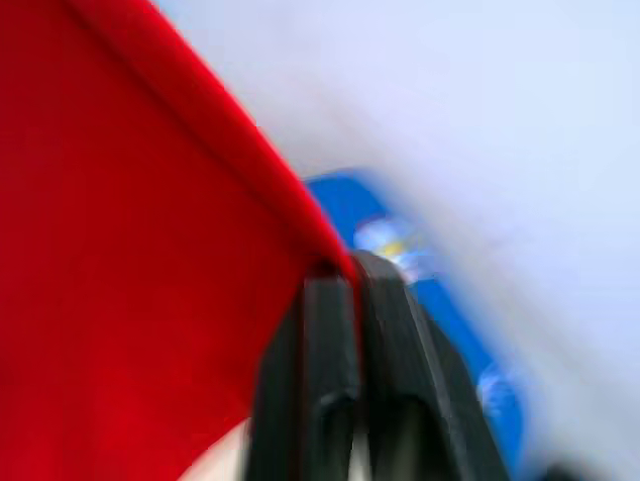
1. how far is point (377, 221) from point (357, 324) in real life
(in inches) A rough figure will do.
about 16 inches
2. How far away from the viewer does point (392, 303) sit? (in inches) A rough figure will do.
about 3 inches
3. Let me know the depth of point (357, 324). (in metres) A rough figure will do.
about 0.07 metres
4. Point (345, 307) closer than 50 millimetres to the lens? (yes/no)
no
